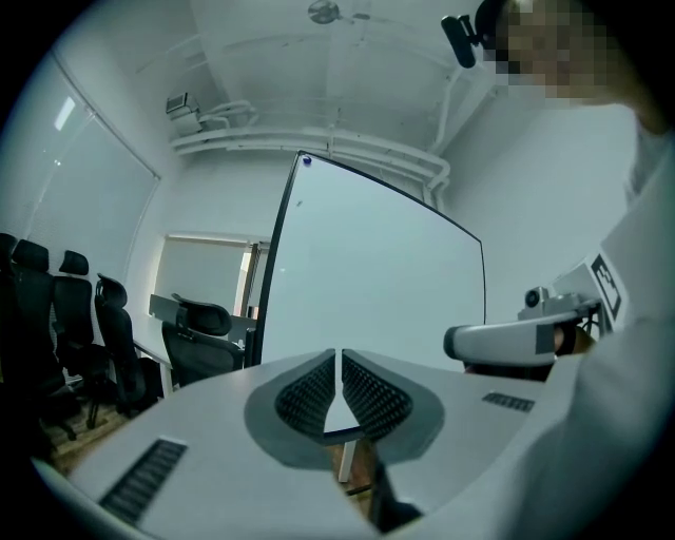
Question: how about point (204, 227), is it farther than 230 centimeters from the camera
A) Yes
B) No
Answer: B

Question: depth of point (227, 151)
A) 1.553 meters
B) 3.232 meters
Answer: A

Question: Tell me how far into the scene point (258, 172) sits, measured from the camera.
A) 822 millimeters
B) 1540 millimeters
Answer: B

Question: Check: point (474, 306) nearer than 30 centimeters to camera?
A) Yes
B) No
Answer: B

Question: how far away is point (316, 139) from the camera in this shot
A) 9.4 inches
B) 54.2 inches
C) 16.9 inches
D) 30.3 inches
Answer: B

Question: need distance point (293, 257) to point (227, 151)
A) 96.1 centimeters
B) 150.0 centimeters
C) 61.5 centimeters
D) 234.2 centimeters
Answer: D

